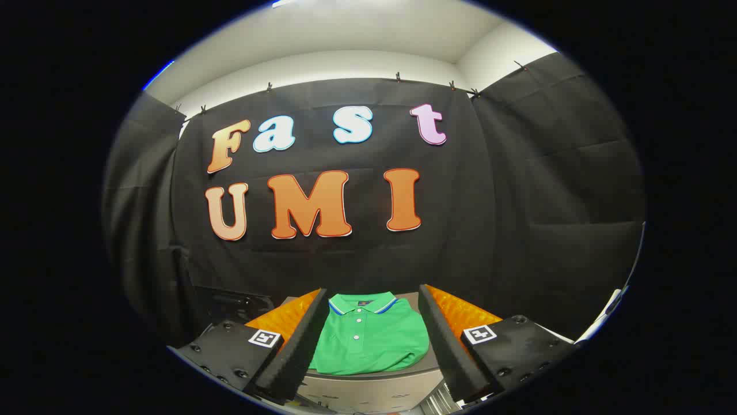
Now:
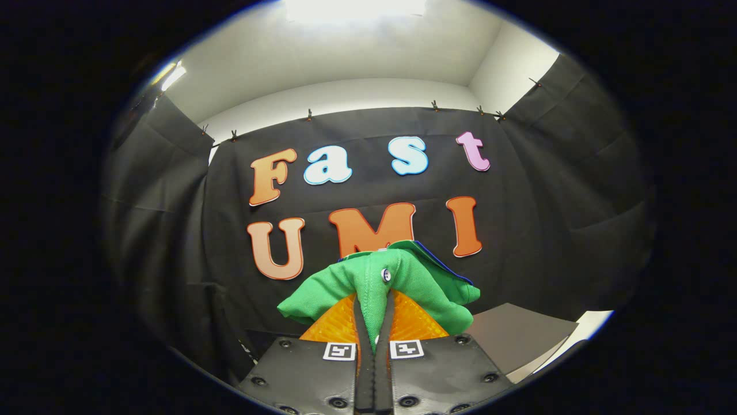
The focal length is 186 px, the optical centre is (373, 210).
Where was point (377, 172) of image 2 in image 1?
[319, 141]
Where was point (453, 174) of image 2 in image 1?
[399, 145]
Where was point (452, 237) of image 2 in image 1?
[387, 210]
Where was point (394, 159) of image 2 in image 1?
[336, 128]
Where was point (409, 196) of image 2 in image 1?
[347, 164]
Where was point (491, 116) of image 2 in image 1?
[463, 92]
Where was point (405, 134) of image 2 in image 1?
[355, 103]
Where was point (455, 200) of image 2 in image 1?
[395, 171]
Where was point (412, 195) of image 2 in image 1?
[350, 164]
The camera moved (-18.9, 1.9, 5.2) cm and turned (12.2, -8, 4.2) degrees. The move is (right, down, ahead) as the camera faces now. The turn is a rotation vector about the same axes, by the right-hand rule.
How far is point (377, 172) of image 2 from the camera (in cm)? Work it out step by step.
In image 1: (319, 141)
Lens distortion: too large to triangulate
Depth ≈ 86.6 cm
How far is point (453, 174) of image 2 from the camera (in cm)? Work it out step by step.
In image 1: (399, 145)
Lens distortion: too large to triangulate
Depth ≈ 86.6 cm
